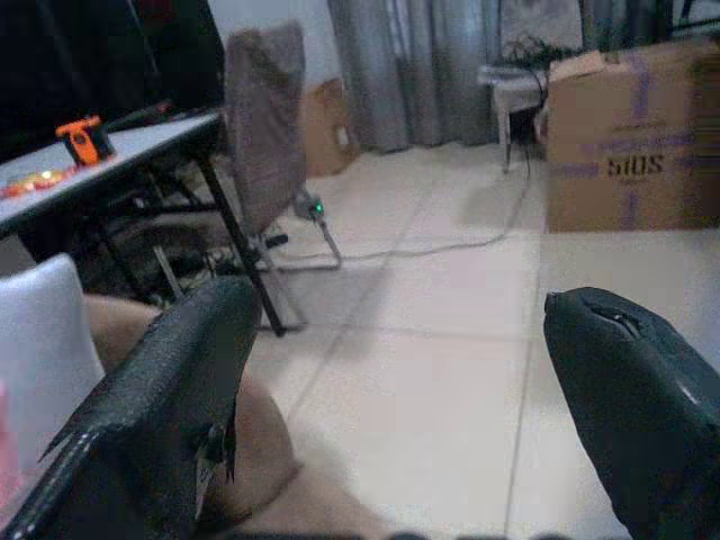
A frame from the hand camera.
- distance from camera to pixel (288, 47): 1125 millimetres
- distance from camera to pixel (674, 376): 65 millimetres
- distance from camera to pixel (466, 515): 840 millimetres
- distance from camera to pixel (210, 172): 1119 millimetres
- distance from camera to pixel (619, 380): 74 millimetres
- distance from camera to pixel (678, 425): 62 millimetres
